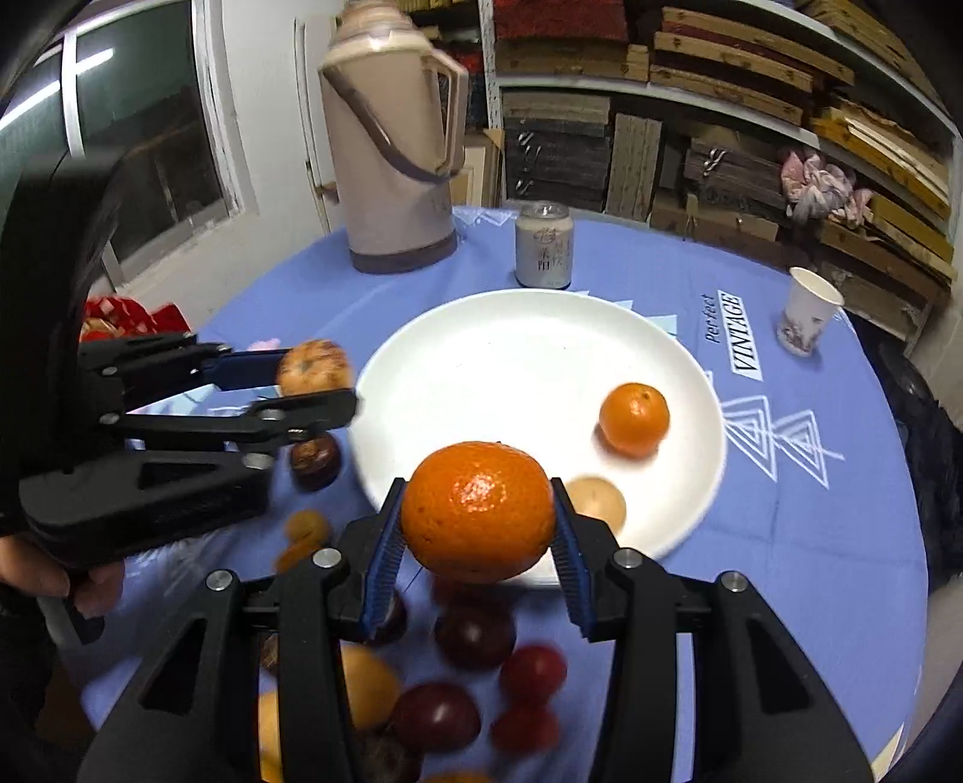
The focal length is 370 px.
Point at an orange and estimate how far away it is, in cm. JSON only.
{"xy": [479, 504], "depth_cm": 9.0}
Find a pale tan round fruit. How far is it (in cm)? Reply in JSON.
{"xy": [593, 496], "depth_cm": 18.0}
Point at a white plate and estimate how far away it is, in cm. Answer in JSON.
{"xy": [523, 368], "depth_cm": 30.2}
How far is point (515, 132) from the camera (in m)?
1.102
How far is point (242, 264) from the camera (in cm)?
114.0
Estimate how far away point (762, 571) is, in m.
0.163
